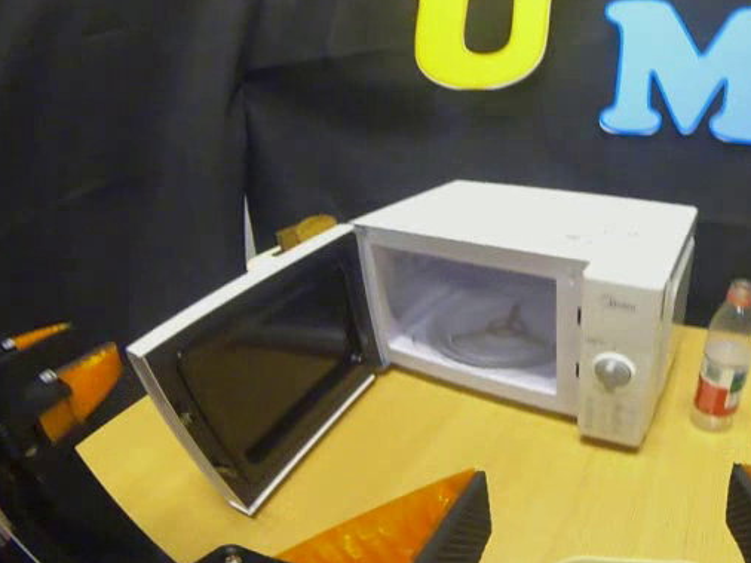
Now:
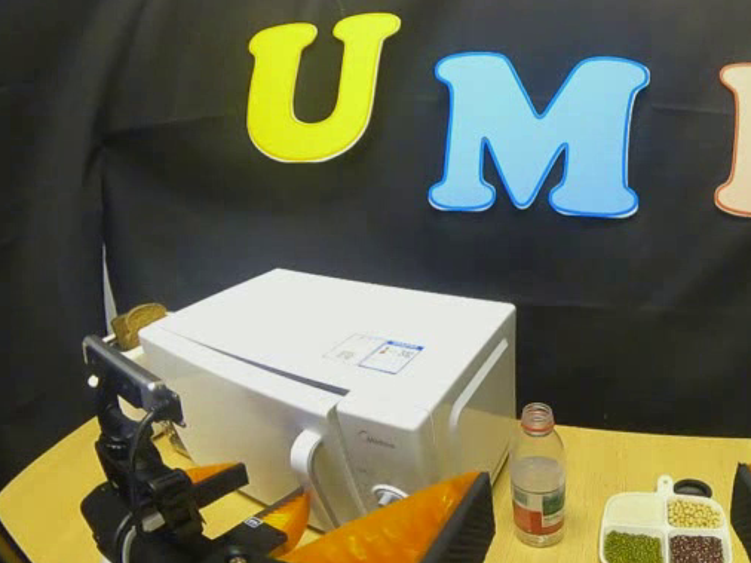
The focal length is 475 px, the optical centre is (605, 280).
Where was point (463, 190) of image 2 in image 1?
[632, 116]
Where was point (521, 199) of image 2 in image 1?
[685, 126]
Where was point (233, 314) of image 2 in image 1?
[435, 211]
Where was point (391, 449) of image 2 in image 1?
[631, 311]
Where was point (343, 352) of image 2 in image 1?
[569, 235]
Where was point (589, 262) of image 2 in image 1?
[743, 185]
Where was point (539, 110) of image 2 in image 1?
[701, 49]
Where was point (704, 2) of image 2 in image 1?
out of view
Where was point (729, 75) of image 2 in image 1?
out of view
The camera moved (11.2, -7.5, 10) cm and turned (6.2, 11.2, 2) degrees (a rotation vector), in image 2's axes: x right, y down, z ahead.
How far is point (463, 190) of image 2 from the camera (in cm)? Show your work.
Match in image 1: (632, 116)
Lens distortion: too large to triangulate
Depth by eye ≈ 73.5 cm
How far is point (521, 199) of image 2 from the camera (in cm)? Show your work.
Match in image 1: (685, 126)
Lens distortion: too large to triangulate
Depth by eye ≈ 73.7 cm
